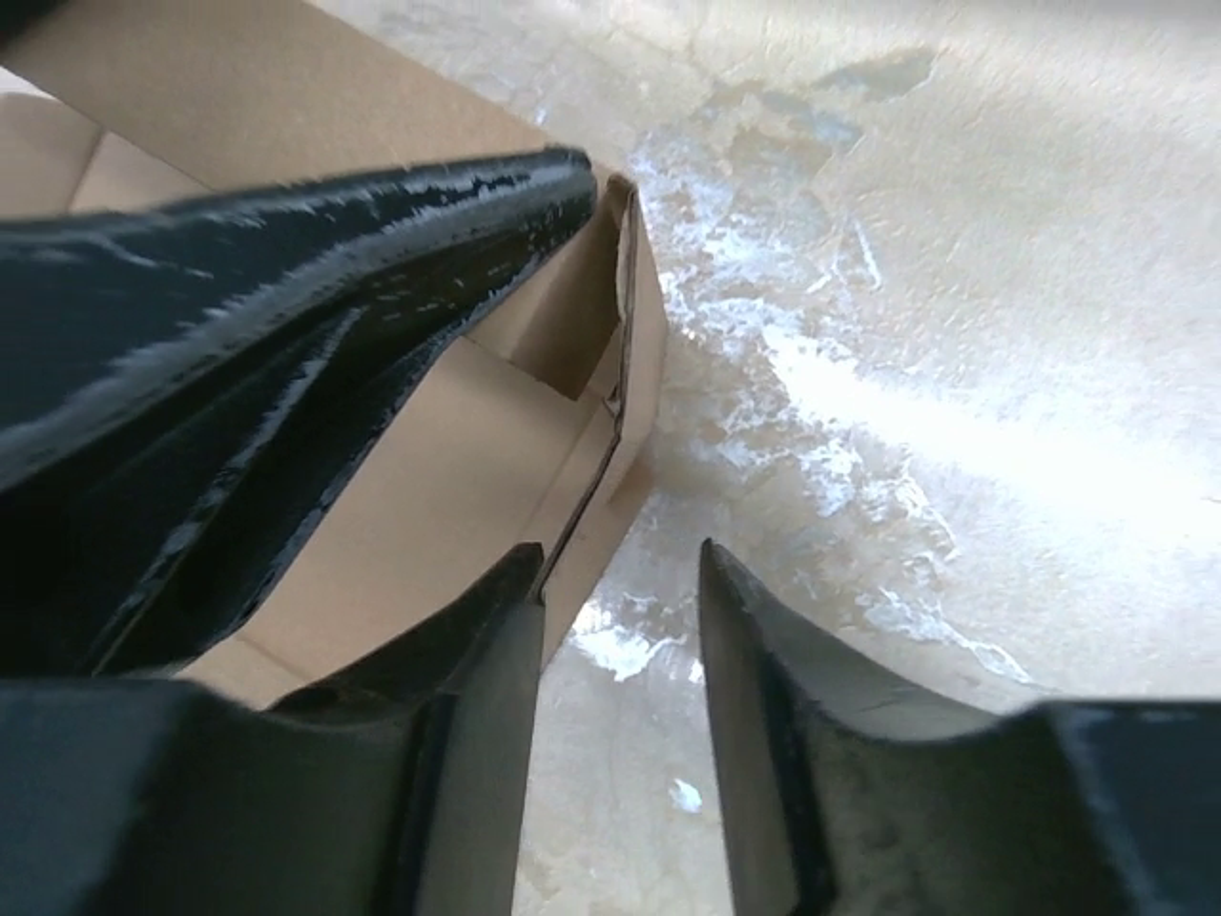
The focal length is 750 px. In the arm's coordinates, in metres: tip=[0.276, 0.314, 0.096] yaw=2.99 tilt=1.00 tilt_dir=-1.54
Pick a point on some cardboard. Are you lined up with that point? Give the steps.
Cardboard: pixel (184, 96)
Going straight down, the gripper lands at: (695, 553)
Error right in the picture ≈ -0.043 m
Error up in the picture ≈ 0.066 m
Picture right, in the arm's axes = (cos(yaw), sin(yaw)) = (cos(2.99), sin(2.99)) = (-0.989, 0.151)
Picture up, in the arm's axes = (-sin(yaw), cos(yaw)) = (-0.151, -0.989)
Move = error right × picture right + error up × picture up = -0.043 × (-0.989, 0.151) + 0.066 × (-0.151, -0.989) = (0.033, -0.072) m
Goal = tip + move = (0.276, 0.314) + (0.033, -0.072) = (0.309, 0.242) m
Distance to move = √(0.033² + (-0.072)²) = 0.079 m
Lined up (within 0.02 m)? 0.079 ≥ 0.02, so no
